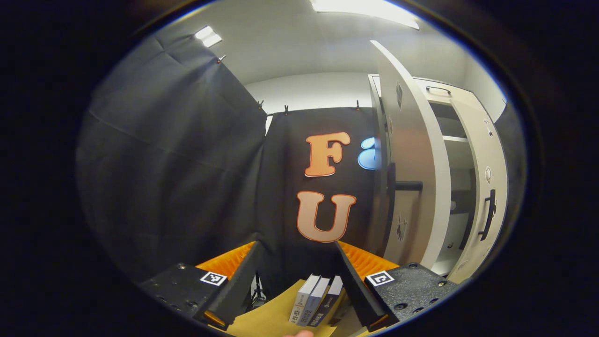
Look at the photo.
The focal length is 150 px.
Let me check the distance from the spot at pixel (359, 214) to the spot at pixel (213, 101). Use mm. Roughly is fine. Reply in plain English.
Around 919 mm, point to point.
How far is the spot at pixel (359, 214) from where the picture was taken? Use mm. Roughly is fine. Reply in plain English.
The spot at pixel (359, 214) sits about 691 mm away.
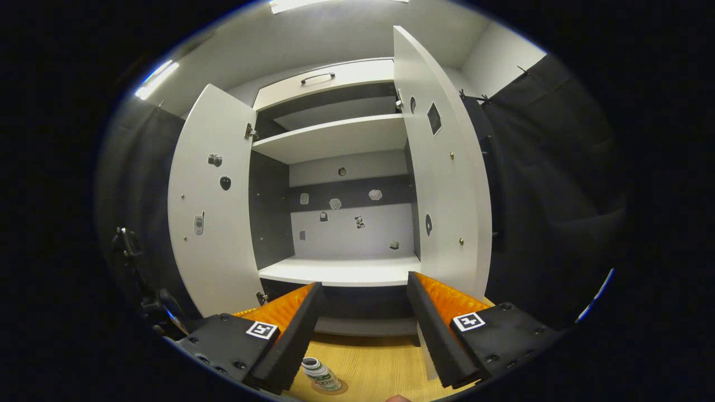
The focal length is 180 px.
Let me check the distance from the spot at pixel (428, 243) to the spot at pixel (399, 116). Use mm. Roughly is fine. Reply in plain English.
Around 350 mm, point to point.
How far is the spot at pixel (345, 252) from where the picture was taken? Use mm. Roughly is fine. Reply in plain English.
The spot at pixel (345, 252) sits about 707 mm away.
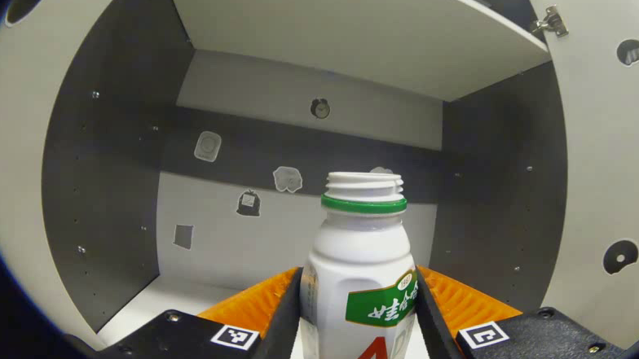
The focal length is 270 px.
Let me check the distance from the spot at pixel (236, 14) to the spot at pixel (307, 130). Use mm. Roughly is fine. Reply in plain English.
Around 227 mm, point to point.
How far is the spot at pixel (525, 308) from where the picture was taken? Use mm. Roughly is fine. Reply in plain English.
The spot at pixel (525, 308) sits about 221 mm away.
